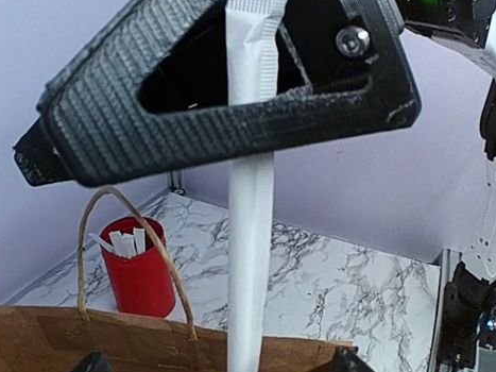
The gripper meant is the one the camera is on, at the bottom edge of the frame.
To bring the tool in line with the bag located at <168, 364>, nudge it left.
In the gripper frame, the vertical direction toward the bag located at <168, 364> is down.
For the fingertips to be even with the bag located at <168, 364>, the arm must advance 3.5 in.
